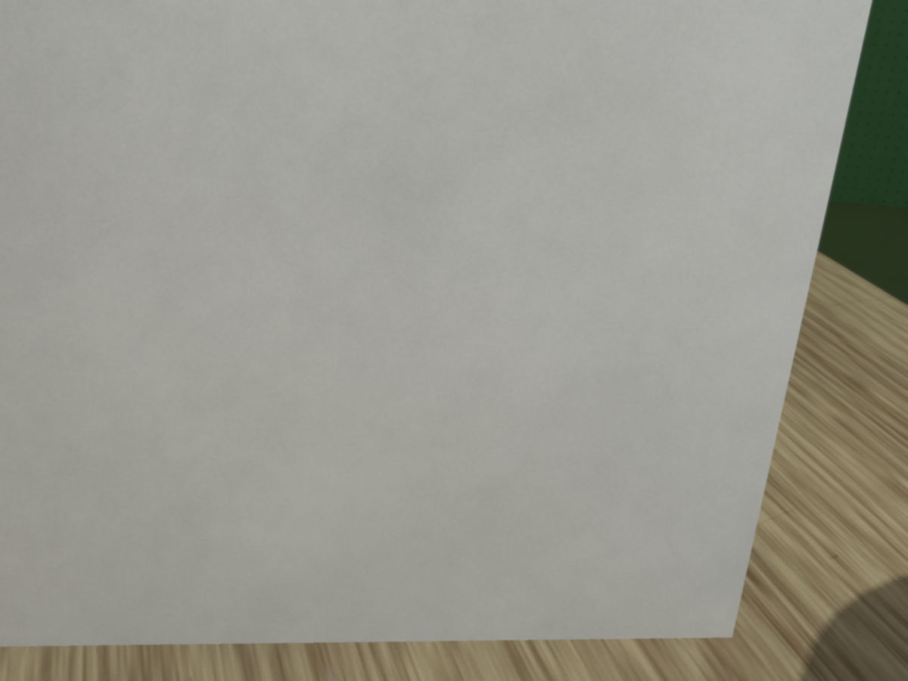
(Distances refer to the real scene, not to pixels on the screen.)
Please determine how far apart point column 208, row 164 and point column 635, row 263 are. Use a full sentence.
The Euclidean distance from point column 208, row 164 to point column 635, row 263 measures 9.7 cm.

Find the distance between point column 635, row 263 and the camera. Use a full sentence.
Seen from the camera, point column 635, row 263 lies at a depth of 23.4 cm.

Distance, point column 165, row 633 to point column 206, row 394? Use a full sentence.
Measured in 3D, the distance from point column 165, row 633 to point column 206, row 394 is 7.5 cm.

